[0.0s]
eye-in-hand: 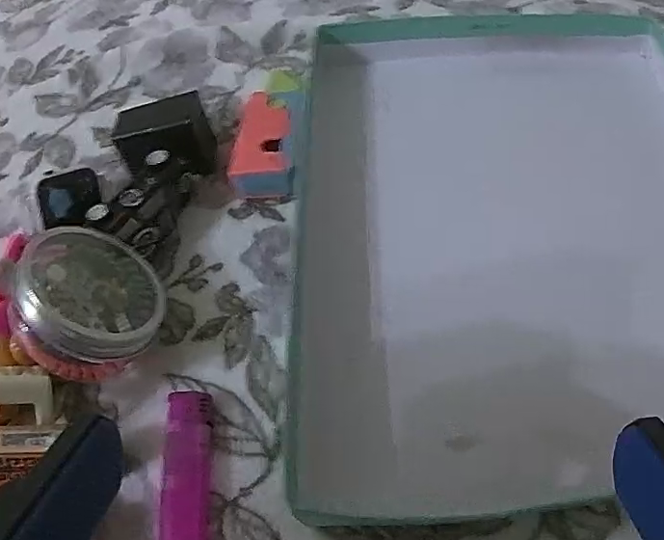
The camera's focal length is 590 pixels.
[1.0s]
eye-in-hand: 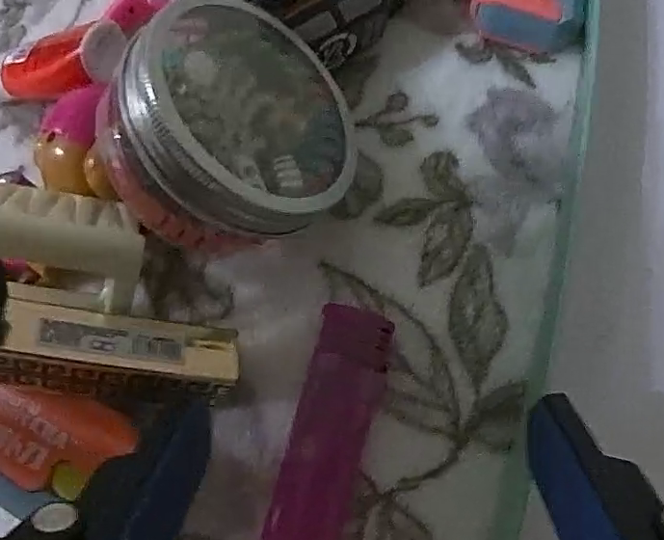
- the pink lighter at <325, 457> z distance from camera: 14.7 cm
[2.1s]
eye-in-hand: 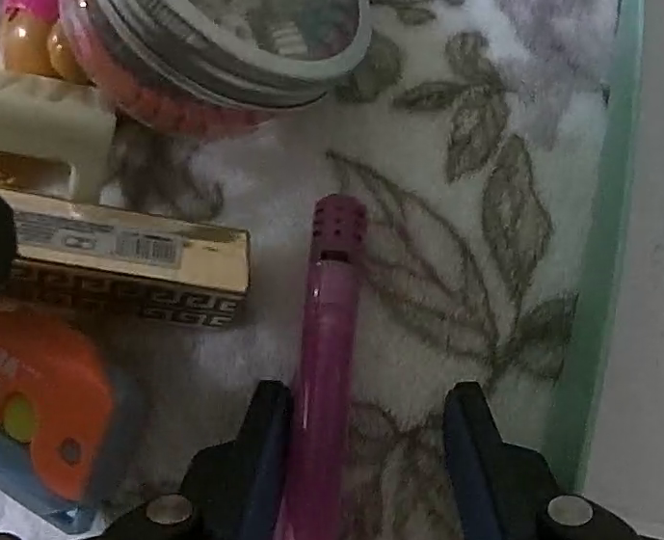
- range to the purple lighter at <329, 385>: 11.8 cm
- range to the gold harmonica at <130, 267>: 11.4 cm
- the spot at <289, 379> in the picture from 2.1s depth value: 13.1 cm
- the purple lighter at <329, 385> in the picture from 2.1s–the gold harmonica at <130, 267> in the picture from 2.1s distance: 4.6 cm
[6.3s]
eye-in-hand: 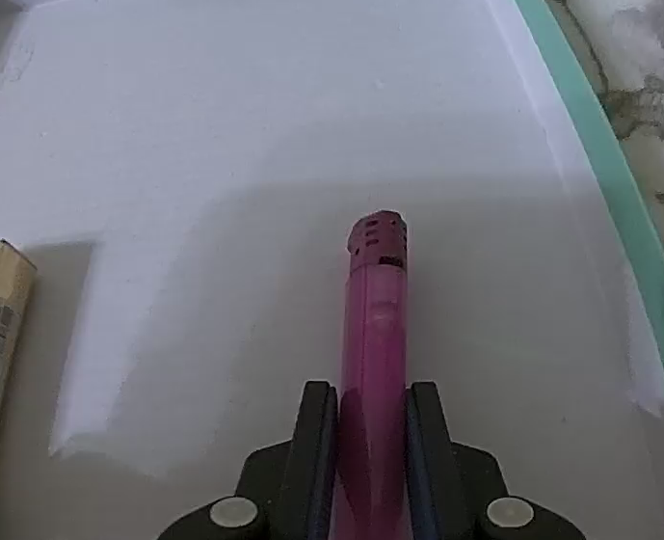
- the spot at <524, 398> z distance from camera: 13.3 cm
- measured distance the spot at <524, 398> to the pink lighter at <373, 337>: 4.2 cm
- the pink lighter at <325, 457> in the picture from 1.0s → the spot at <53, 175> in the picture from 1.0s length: 11.1 cm
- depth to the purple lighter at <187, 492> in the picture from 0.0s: 22.0 cm
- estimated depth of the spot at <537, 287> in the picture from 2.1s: 13.3 cm
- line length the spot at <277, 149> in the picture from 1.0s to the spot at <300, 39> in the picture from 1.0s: 4.1 cm
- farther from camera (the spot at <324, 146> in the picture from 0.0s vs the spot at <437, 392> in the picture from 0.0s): the spot at <324, 146> in the picture from 0.0s
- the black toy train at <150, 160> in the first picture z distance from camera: 30.0 cm
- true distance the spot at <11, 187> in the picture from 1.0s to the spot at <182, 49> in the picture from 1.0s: 5.8 cm
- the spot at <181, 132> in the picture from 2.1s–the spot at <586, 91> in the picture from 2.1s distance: 10.7 cm
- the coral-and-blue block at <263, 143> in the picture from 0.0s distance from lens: 31.9 cm
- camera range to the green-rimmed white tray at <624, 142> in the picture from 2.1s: 11.9 cm
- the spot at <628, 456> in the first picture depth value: 9.8 cm
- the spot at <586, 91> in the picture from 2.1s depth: 14.7 cm
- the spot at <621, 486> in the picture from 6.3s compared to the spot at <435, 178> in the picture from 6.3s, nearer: the spot at <621, 486> in the picture from 6.3s
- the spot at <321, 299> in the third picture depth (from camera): 12.2 cm
